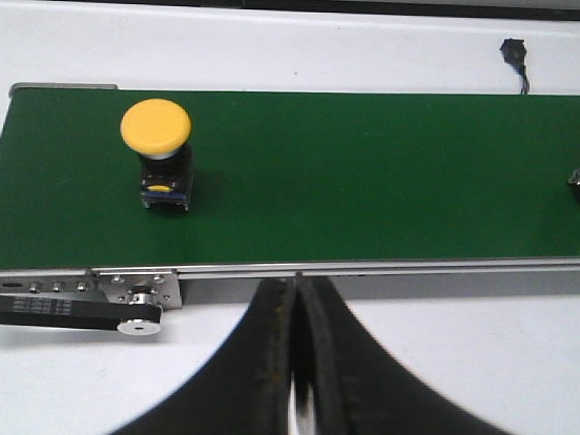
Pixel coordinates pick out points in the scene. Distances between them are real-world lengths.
| distance from the point at (x=499, y=138) to the point at (x=164, y=227) | 26 cm |
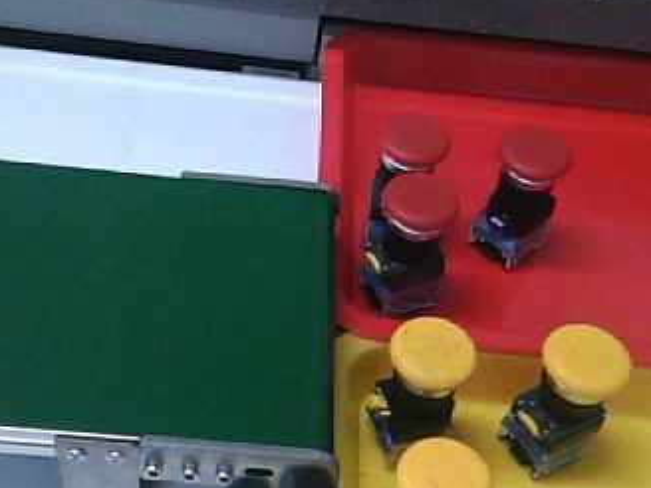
| distance from the point at (x=366, y=290) to the point at (x=620, y=187) | 19 cm |
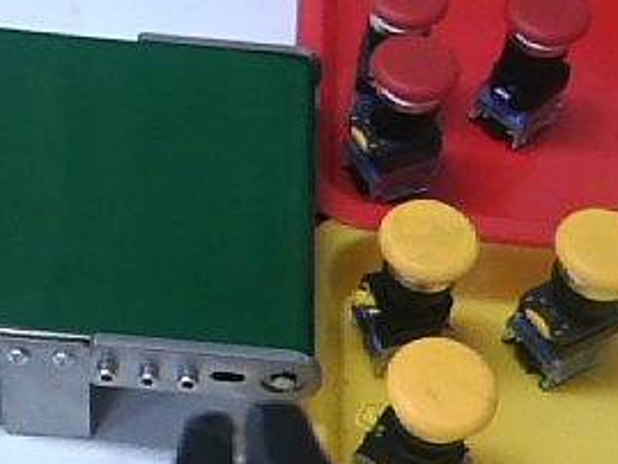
| distance from the point at (x=159, y=256) to the point at (x=366, y=281) | 9 cm |
